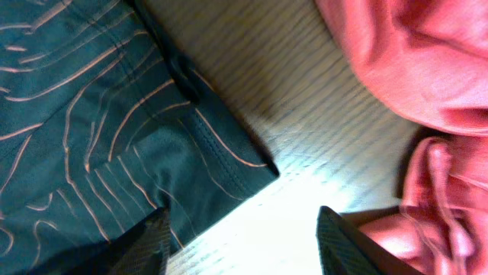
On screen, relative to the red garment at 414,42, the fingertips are lower.
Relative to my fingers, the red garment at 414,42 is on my right.
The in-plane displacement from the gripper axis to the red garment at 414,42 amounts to 6.7cm right and 6.5cm up.
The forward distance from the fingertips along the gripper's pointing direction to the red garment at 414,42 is 3.1cm.
